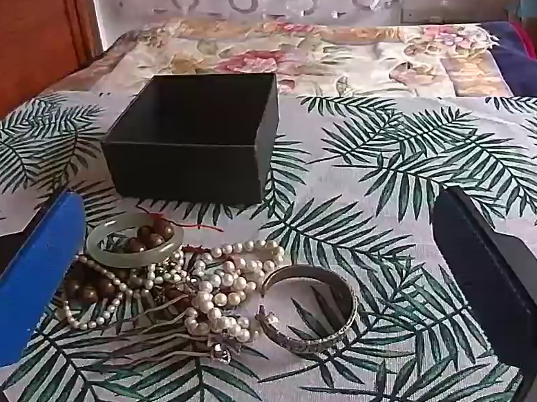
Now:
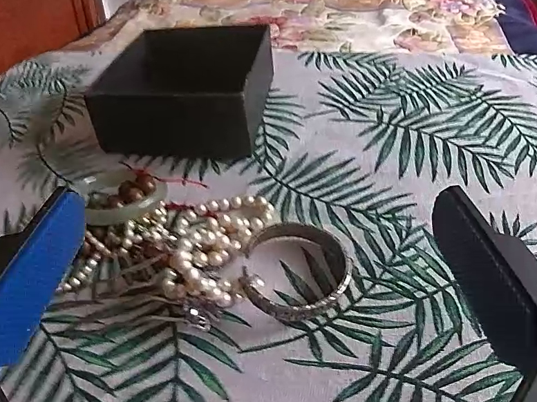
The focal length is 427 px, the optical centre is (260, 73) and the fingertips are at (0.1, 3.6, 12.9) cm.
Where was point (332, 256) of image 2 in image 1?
[339, 295]
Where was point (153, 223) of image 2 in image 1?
[172, 265]
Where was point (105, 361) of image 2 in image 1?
[134, 393]
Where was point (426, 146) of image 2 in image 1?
[424, 189]
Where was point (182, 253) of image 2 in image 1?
[204, 295]
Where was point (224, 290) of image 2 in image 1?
[244, 327]
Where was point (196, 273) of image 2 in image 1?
[218, 313]
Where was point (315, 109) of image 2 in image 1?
[319, 155]
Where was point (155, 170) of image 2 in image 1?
[171, 214]
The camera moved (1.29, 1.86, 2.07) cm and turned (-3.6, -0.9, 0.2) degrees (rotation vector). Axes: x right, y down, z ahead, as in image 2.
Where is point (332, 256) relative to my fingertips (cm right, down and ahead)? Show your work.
Same point in image 1: (339, 295)
Lens distortion: too large to triangulate
Estimated depth ~ 22.1 cm
Right of the camera ~ 4.0 cm
Down from the camera ~ 10.3 cm
From the fingertips = (right, down, depth) - fingertips = (4.0, 10.3, 22.1) - (0.1, 3.6, 12.9) = (3.9, 6.7, 9.2) cm
Is that point where the fingertips would close? no
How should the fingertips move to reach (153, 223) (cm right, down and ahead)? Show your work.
Same point in image 1: (172, 265)
Lens distortion: large, but it has little effect on this depth
Corrected for the turn = (172, 265) rotated by (3.6, 0.9, -0.2) degrees = (182, 233)
Parallax in x = 182 - 153 = 29 px
Pixels from centre = 182 - 260 = -78 px
Depth = (focal length * move right - pixels from centre * move ahead) / parallax = (427 * 1.29 - (-78) * 2.07) / 29 = (550.83 - (-161.46)) / 29 = 712.29 / 29 = 24.6 cm
Right of the camera ~ -6.6 cm
Down from the camera ~ 9.3 cm
From the fingertips = (right, down, depth) - fingertips = (-6.6, 9.3, 24.6) - (0.1, 3.6, 12.9) = (-6.7, 5.7, 11.7) cm
Is that point where the fingertips would close? no
